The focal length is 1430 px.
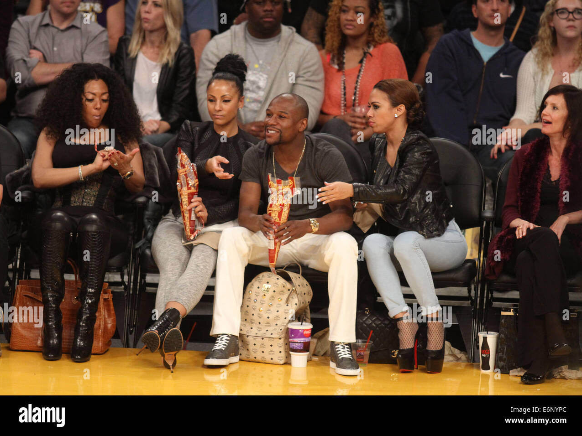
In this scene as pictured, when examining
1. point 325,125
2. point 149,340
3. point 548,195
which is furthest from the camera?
point 325,125

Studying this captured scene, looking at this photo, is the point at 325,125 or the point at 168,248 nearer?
the point at 168,248

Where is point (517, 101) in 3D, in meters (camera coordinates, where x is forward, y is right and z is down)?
(9.55, 1.52, -0.78)

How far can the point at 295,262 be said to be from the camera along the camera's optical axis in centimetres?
745

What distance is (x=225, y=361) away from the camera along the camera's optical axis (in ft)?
22.1

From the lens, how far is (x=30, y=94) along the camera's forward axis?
9650mm

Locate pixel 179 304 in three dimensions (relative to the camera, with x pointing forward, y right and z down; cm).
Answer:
(681, -53, 41)

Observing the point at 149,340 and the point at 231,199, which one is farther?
the point at 231,199

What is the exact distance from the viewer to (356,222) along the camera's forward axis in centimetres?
784

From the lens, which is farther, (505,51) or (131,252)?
(505,51)

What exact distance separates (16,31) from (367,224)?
335cm

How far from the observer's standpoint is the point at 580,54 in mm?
9412

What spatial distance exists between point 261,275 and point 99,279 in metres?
0.82

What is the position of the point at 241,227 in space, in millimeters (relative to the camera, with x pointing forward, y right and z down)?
(7278, -253, 50)

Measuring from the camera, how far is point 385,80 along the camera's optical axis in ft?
25.5

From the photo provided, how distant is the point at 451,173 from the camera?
808cm

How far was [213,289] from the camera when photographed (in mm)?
8266

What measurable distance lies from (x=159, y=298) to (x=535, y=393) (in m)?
1.95

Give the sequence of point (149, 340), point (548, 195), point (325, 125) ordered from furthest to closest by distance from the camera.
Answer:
point (325, 125), point (548, 195), point (149, 340)

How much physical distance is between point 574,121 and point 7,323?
313 centimetres

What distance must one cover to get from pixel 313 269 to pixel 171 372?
1.15 metres

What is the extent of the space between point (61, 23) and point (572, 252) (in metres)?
4.32

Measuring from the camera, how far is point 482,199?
8014 mm
